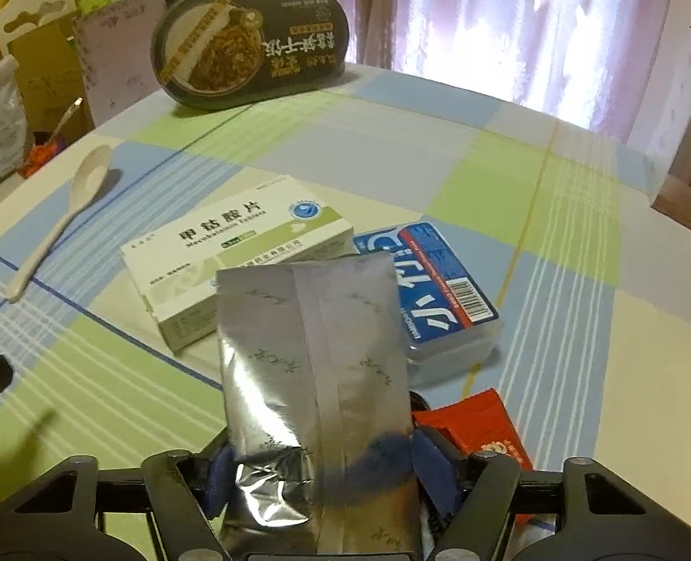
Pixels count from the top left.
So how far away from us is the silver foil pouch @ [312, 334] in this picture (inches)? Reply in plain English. The silver foil pouch @ [312, 334] is at a depth of 5.1 in.
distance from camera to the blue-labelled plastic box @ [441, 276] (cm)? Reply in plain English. The estimated depth of the blue-labelled plastic box @ [441, 276] from the camera is 21.7 cm.
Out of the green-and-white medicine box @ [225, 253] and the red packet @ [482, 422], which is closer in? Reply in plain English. Checking the green-and-white medicine box @ [225, 253] against the red packet @ [482, 422], the one with less depth is the red packet.
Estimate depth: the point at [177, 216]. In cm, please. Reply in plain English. The point at [177, 216] lies at roughly 29.5 cm from the camera.
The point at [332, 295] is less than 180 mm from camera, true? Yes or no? Yes.
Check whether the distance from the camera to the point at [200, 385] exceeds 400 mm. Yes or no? No.
